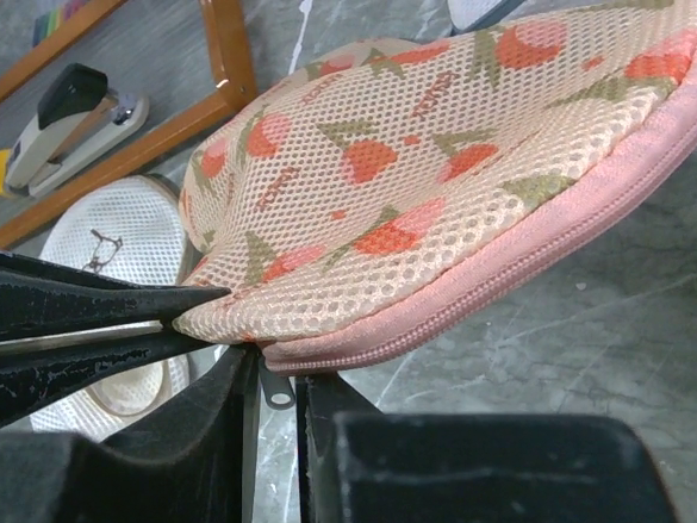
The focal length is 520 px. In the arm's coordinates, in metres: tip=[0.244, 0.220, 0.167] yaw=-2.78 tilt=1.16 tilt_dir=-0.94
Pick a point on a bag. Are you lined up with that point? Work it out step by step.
Bag: at (454, 143)
Spot straight below the gripper: (442, 371)
Offset right in the picture ≈ 0.048 m
Offset up in the picture ≈ 0.062 m
Picture right, in the arm's axes = (cos(yaw), sin(yaw)) = (cos(-2.78), sin(-2.78)) = (-0.935, -0.354)
Picture up, in the arm's axes = (-sin(yaw), cos(yaw)) = (0.354, -0.935)
Move = offset right * picture right + offset up * picture up = 0.048 * (-0.935, -0.354) + 0.062 * (0.354, -0.935) = (-0.023, -0.075) m
Goal = tip + move = (0.244, 0.220) + (-0.023, -0.075) = (0.221, 0.145) m
Length of the move = sqrt((-0.023)^2 + (-0.075)^2) = 0.078 m
Lined up (within 0.02 m)? 0.078 >= 0.02, so no
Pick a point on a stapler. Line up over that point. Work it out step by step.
Stapler: at (67, 113)
Spot straight below the gripper: (442, 371)
Offset right in the picture ≈ -0.257 m
Offset up in the picture ≈ 0.199 m
Picture right, in the arm's axes = (cos(yaw), sin(yaw)) = (cos(-2.78), sin(-2.78)) = (-0.935, -0.354)
Picture up, in the arm's axes = (-sin(yaw), cos(yaw)) = (0.354, -0.935)
Move = offset right * picture right + offset up * picture up = -0.257 * (-0.935, -0.354) + 0.199 * (0.354, -0.935) = (0.311, -0.095) m
Goal = tip + move = (0.244, 0.220) + (0.311, -0.095) = (0.555, 0.125) m
Length of the move = sqrt(0.311^2 + (-0.095)^2) = 0.325 m
Lined up before the move (within 0.02 m)? 0.325 >= 0.02, so no
